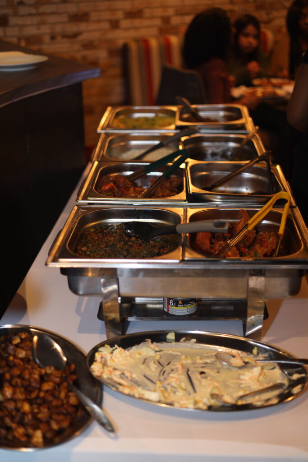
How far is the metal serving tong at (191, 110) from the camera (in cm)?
232.2
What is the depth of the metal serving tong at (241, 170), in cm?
158.2
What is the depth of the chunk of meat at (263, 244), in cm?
112.4
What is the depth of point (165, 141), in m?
1.879
